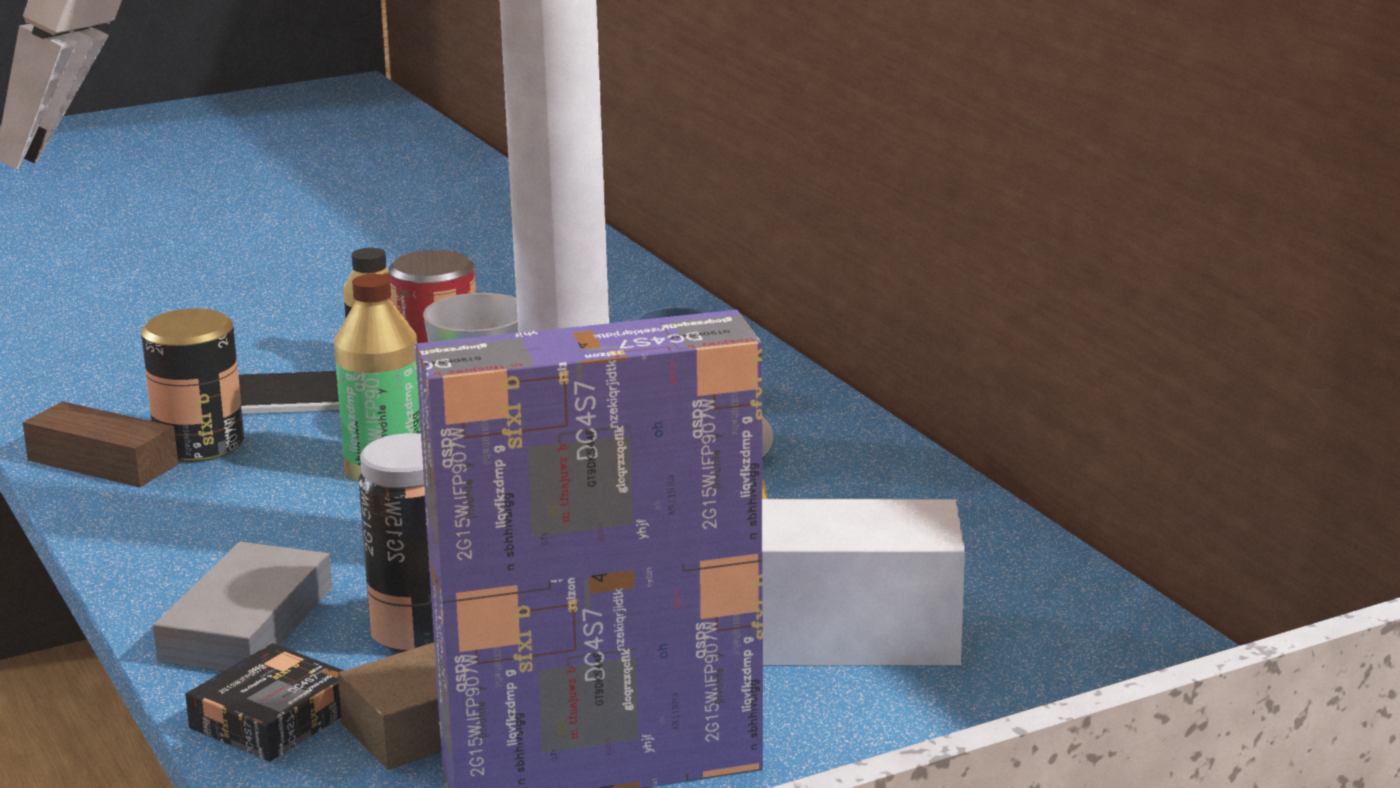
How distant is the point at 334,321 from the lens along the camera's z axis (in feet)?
7.318

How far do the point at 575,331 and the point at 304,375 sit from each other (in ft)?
2.414

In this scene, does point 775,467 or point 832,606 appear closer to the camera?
point 832,606

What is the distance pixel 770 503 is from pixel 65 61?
22.92 inches

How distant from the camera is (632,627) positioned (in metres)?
1.441

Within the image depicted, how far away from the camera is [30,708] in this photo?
9.715ft

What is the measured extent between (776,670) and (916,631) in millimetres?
99

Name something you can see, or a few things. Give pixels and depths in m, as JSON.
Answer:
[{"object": "box", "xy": [596, 552], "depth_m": 1.415}, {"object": "can", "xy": [194, 381], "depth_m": 1.913}]

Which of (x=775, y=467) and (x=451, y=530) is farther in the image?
(x=775, y=467)

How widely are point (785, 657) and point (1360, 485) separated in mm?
399

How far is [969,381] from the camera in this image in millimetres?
1941

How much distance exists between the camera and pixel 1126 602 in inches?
67.08

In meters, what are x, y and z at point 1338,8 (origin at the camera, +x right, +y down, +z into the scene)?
(0.396, -0.239, 1.468)

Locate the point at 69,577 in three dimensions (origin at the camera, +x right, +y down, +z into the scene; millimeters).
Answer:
(-469, 136, 1761)

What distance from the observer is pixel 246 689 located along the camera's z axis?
155.2 cm

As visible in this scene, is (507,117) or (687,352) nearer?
(687,352)

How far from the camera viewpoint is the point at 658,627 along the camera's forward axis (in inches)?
56.92

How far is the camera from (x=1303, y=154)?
152.3cm
